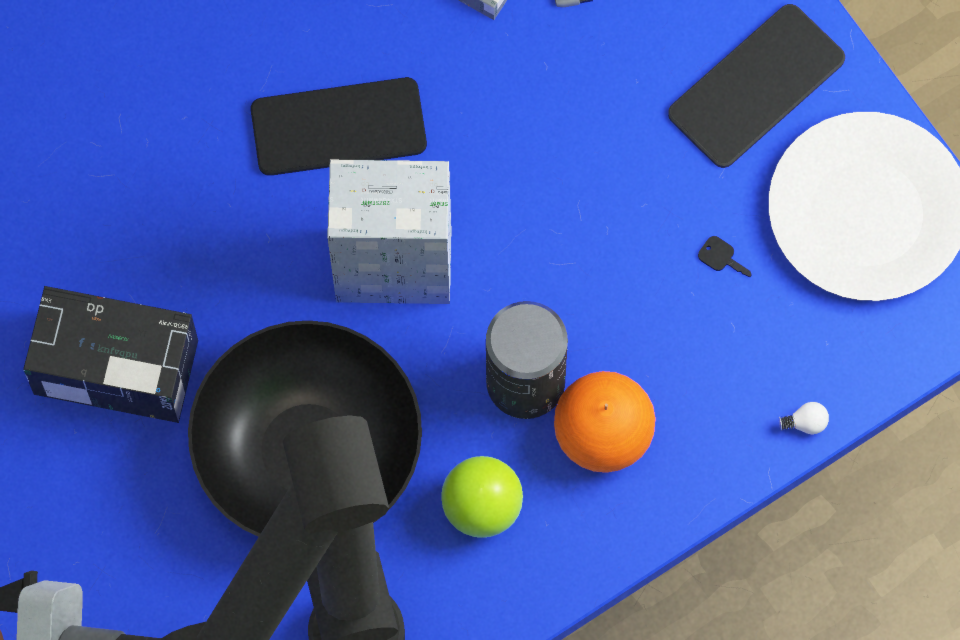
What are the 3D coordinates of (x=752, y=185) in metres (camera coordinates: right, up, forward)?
(0.231, 0.114, 3.112)

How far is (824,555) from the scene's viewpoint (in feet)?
12.209

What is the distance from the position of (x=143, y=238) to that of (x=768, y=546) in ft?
2.959

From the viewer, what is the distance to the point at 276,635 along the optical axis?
9.824 ft

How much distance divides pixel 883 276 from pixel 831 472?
699 millimetres

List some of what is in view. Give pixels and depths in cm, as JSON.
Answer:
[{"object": "ball", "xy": [482, 496], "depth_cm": 296.1}, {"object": "bowl", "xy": [290, 396], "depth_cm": 305.1}]

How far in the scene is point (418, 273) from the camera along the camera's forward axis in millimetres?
3005

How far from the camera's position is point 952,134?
3861 millimetres

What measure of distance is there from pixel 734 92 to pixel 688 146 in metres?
0.061

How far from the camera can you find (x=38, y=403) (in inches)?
120.31

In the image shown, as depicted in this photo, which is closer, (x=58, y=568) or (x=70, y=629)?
(x=70, y=629)

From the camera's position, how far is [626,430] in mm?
2972

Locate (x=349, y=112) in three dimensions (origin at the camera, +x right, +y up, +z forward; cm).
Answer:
(-11.1, 17.7, 312.6)

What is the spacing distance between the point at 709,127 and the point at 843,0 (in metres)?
0.830

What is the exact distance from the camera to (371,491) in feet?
8.184

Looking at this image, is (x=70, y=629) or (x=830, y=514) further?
(x=830, y=514)

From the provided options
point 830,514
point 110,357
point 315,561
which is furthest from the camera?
point 830,514

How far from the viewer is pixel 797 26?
3.148 metres
